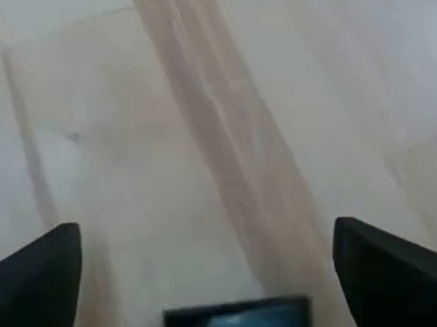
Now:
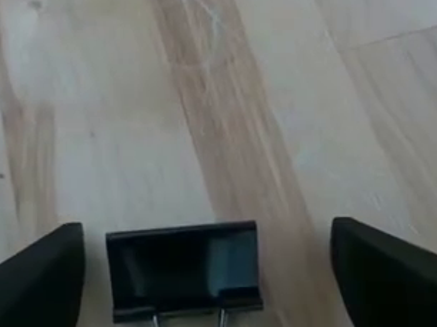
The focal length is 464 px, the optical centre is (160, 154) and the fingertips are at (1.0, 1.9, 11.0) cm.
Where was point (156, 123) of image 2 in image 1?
[208, 243]
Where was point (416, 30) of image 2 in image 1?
out of view
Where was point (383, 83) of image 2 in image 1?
[429, 181]
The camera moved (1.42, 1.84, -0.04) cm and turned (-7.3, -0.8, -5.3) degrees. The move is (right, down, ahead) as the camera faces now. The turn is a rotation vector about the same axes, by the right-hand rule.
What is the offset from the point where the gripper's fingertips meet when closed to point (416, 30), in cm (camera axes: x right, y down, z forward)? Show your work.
Same point in image 1: out of view, so can't triangulate
Depth by eye ~ 12.8 cm
Right of the camera = (x - centre x) * depth / focal length = (416 - 160) * 12.8 / 464 = 7.1 cm
Down from the camera = (y - centre y) * depth / focal length = (30 - 154) * 12.8 / 464 = -3.4 cm
Offset = (right, down, depth) - fingertips = (7.1, -3.4, 12.8) - (1.0, 1.9, 11.0) = (6.1, -5.3, 1.8) cm
Would closing now pinch that exact spot? no
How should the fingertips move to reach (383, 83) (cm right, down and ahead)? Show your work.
Same point in image 1: (429, 181)
Lens distortion: small
With the camera's turn undone = (429, 181) rotated by (7.3, 0.8, 5.3) degrees = (436, 147)
Disparity in y = 147 - 83 = 64 px
Pixels from centre = 147 - 154 = -7 px
Depth = (focal length * move down - pixels from centre * move ahead) / disparity = (464 * 1.84 - (-7) * (-0.04)) / 64 = (853.76 - 0.28) / 64 = 853.48 / 64 = 13.3 cm
Right of the camera = (x - centre x) * depth / focal length = (383 - 160) * 13.3 / 464 = 6.4 cm
Down from the camera = (y - centre y) * depth / focal length = (83 - 154) * 13.3 / 464 = -2.0 cm
Offset = (right, down, depth) - fingertips = (6.4, -2.0, 13.3) - (1.0, 1.9, 11.0) = (5.4, -3.9, 2.3) cm
Would closing now pinch that exact spot? no
